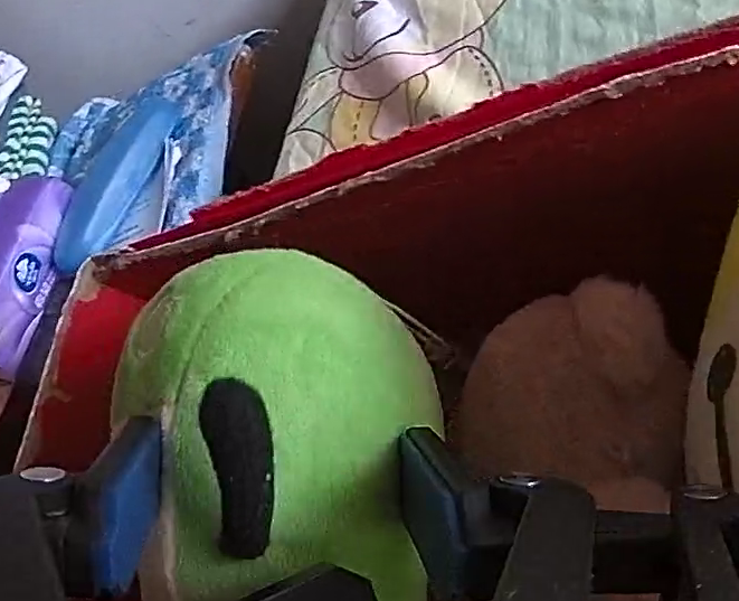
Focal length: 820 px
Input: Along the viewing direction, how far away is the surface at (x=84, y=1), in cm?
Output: 73.8
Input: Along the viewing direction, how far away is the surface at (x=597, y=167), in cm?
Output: 19.3
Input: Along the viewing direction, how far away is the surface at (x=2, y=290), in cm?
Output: 57.1
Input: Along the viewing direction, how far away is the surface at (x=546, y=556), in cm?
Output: 7.9
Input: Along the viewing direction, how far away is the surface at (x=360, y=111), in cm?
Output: 46.7
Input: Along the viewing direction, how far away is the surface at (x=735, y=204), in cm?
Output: 19.0
